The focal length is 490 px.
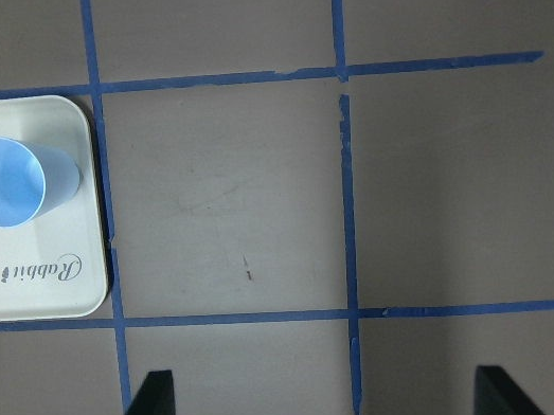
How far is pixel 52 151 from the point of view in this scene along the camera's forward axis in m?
0.451

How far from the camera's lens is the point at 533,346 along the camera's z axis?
48.6 cm

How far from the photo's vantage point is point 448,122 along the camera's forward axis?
1.513 ft

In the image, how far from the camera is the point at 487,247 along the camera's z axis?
0.475 metres

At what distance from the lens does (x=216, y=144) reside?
0.479 m

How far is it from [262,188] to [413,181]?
5.77 inches

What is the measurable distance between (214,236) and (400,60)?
9.69 inches

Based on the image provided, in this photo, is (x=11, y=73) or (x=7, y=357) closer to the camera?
(x=11, y=73)

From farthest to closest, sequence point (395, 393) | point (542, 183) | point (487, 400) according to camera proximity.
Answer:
point (395, 393)
point (542, 183)
point (487, 400)

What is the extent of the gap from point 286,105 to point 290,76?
27mm

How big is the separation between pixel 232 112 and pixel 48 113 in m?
0.181

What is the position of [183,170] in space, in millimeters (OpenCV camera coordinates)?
(-92, -36, 485)

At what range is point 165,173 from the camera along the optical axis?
0.486m

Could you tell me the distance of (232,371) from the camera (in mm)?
511

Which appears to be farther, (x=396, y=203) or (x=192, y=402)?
(x=192, y=402)

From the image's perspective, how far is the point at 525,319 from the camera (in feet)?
1.583

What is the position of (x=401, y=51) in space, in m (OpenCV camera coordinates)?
(0.116, -0.146, 0.455)

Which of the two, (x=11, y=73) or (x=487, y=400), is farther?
(x=11, y=73)

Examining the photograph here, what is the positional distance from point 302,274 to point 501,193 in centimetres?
20.7

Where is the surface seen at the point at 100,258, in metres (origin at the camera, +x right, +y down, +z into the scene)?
(-0.179, 0.052, 0.501)

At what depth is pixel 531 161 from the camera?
0.461 meters

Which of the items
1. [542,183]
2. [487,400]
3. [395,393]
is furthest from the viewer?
[395,393]

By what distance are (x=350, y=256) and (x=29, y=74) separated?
36.1 centimetres
